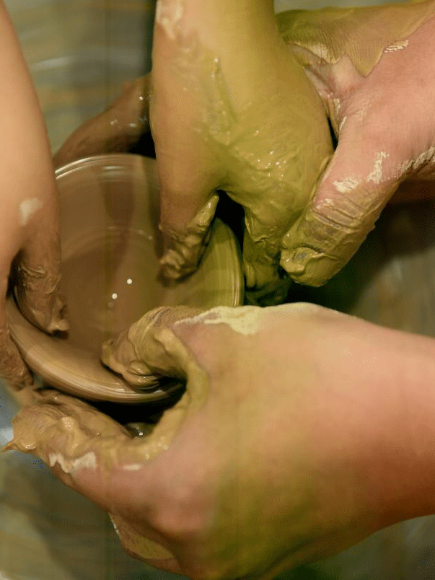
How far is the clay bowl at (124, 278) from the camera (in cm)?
59.8
